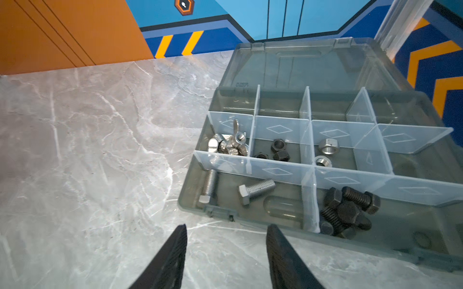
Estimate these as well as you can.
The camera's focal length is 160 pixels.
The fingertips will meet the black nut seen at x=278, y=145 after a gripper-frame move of 8.5 centimetres right, 3.3 centimetres down and 16.1 centimetres forward.
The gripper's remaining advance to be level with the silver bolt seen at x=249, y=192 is 9.7 centimetres.
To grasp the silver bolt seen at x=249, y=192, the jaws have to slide right.
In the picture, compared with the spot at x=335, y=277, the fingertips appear higher.
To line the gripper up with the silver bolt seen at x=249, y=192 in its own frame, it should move 3.2 centimetres right and 6.2 centimetres down.
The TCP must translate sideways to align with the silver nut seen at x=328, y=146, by 14.3 centimetres right.
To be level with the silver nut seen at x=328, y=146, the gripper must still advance 13.3 centimetres.
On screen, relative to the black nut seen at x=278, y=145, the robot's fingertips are lower.
